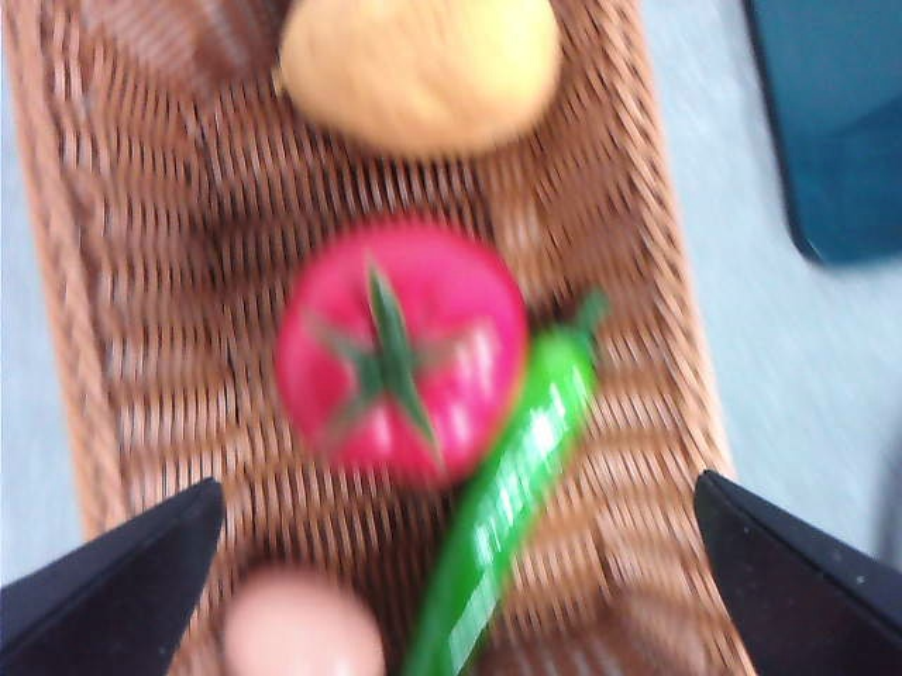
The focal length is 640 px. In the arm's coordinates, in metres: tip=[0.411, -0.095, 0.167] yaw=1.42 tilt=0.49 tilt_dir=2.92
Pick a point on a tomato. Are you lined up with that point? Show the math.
Tomato: at (402, 348)
Where the gripper would land: (457, 469)
Gap right in the picture ≈ -0.015 m
Gap up in the picture ≈ 0.035 m
Picture right, in the arm's axes = (cos(yaw), sin(yaw)) = (cos(1.42), sin(1.42)) = (0.150, 0.989)
Picture up, in the arm's axes = (-sin(yaw), cos(yaw)) = (-0.989, 0.150)
Move = gap right × picture right + gap up × picture up = -0.015 × (0.150, 0.989) + 0.035 × (-0.989, 0.150) = (-0.037, -0.010) m
Goal = tip + move = (0.411, -0.095) + (-0.037, -0.010) = (0.374, -0.105) m
Length of the move = √((-0.037)² + (-0.010)²) = 0.038 m
Lined up (within 0.02 m)? 0.038 ≥ 0.02, so no
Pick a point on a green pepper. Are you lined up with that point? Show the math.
Green pepper: at (502, 500)
Where the gripper would land: (457, 469)
Gap right in the picture ≈ 0.017 m
Gap up in the picture ≈ -0.014 m
Picture right, in the arm's axes = (cos(yaw), sin(yaw)) = (cos(1.42), sin(1.42)) = (0.150, 0.989)
Picture up, in the arm's axes = (-sin(yaw), cos(yaw)) = (-0.989, 0.150)
Move = gap right × picture right + gap up × picture up = 0.017 × (0.150, 0.989) + (-0.014) × (-0.989, 0.150) = (0.016, 0.015) m
Goal = tip + move = (0.411, -0.095) + (0.016, 0.015) = (0.427, -0.080) m
Length of the move = √(0.016² + 0.015²) = 0.022 m
Lined up (within 0.02 m)? 0.022 ≥ 0.02, so no
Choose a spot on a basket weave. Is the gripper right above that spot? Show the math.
Basket weave: at (186, 190)
Where the gripper would land: (457, 469)
Gap right in the picture ≈ -0.100 m
Gap up in the picture ≈ 0.101 m
Picture right, in the arm's axes = (cos(yaw), sin(yaw)) = (cos(1.42), sin(1.42)) = (0.150, 0.989)
Picture up, in the arm's axes = (-sin(yaw), cos(yaw)) = (-0.989, 0.150)
Move = gap right × picture right + gap up × picture up = -0.100 × (0.150, 0.989) + 0.101 × (-0.989, 0.150) = (-0.115, -0.084) m
Goal = tip + move = (0.411, -0.095) + (-0.115, -0.084) = (0.296, -0.179) m
Length of the move = √((-0.115)² + (-0.084)²) = 0.142 m
Lined up (within 0.02 m)? 0.142 ≥ 0.02, so no
